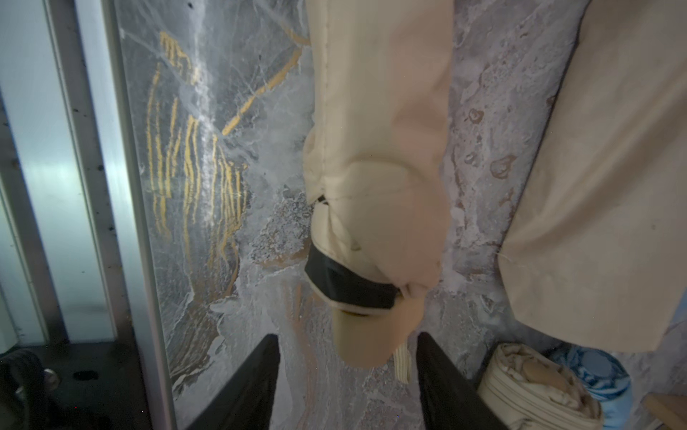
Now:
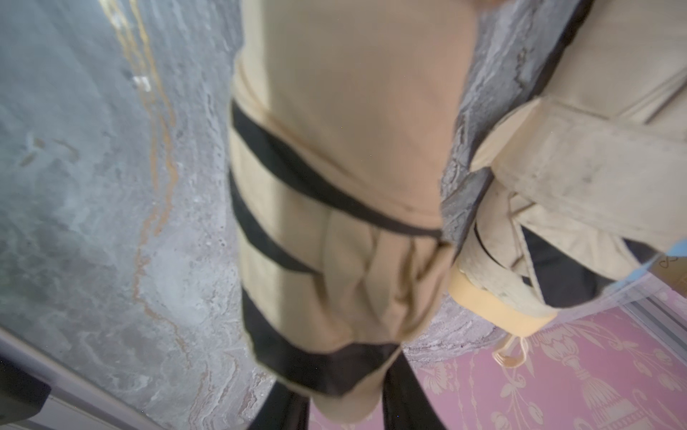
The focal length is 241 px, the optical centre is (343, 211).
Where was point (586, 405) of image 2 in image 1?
out of view
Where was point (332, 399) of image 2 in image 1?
moved
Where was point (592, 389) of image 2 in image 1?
out of view
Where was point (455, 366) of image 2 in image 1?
out of view
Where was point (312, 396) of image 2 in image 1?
moved
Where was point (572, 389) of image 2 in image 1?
out of view
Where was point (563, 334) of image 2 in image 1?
out of view
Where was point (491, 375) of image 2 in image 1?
out of view
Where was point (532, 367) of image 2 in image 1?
out of view
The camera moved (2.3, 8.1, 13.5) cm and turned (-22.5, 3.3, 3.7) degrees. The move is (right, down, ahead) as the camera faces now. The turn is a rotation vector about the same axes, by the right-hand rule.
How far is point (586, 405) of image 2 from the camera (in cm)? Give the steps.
Same point in image 1: out of view, so can't triangulate
Estimated depth ≈ 33.6 cm
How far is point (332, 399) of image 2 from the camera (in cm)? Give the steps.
Same point in image 1: it moved, so can't triangulate
Estimated depth ≈ 6.3 cm
